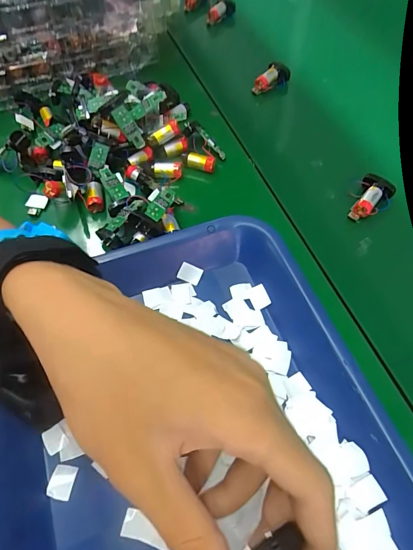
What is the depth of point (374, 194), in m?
0.34
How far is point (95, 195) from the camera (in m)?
0.35
